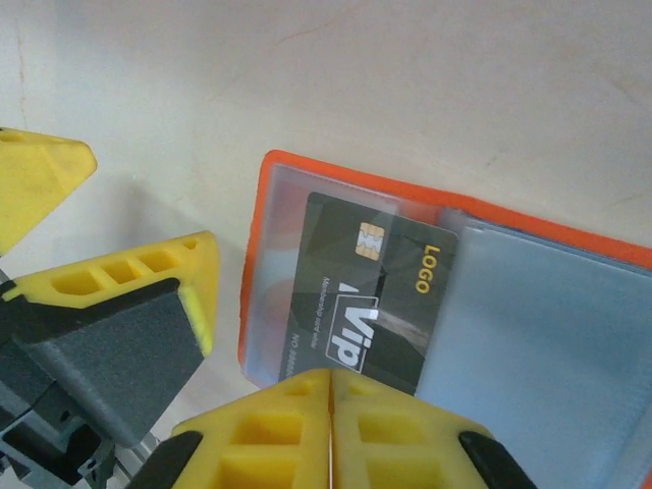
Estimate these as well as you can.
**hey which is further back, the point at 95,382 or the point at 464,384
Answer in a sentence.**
Comparing the point at 95,382 with the point at 464,384, the object at greater depth is the point at 464,384.

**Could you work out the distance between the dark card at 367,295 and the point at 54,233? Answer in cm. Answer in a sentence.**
Going straight from the dark card at 367,295 to the point at 54,233 covers 28.3 cm.

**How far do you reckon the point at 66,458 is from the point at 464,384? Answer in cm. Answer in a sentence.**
A string stretched from the point at 66,458 to the point at 464,384 would measure 12.4 cm.

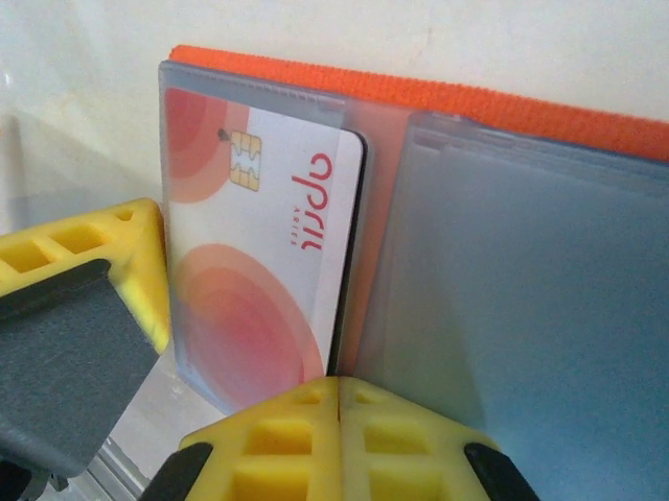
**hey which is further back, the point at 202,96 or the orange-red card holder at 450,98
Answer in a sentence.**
Comparing the point at 202,96 with the orange-red card holder at 450,98, the object at greater depth is the point at 202,96.

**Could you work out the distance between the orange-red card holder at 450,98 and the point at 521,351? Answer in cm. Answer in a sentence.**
Going straight from the orange-red card holder at 450,98 to the point at 521,351 covers 4.2 cm.

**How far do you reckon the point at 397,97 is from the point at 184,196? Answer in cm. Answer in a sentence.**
A string stretched from the point at 397,97 to the point at 184,196 would measure 5.6 cm.

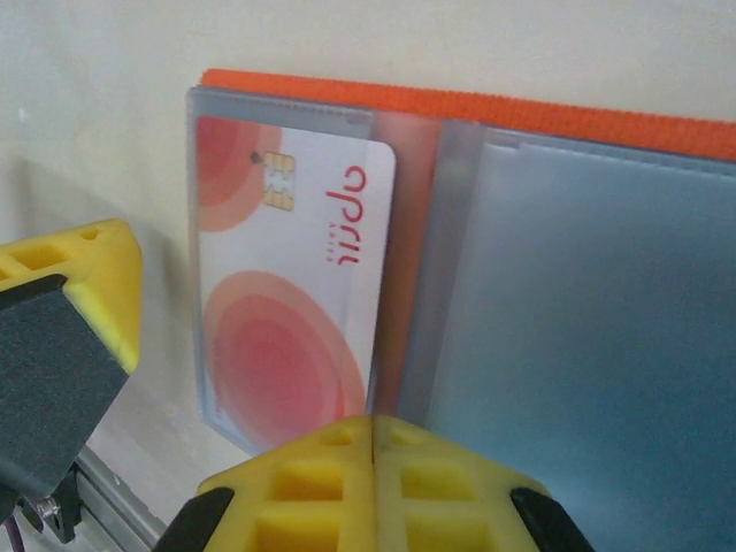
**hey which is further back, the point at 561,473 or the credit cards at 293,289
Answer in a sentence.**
Comparing the point at 561,473 with the credit cards at 293,289, the object at greater depth is the credit cards at 293,289.

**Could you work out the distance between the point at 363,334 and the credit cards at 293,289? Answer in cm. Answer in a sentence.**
Going straight from the point at 363,334 to the credit cards at 293,289 covers 2.1 cm.

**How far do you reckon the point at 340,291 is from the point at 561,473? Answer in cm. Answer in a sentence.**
A string stretched from the point at 340,291 to the point at 561,473 would measure 5.7 cm.

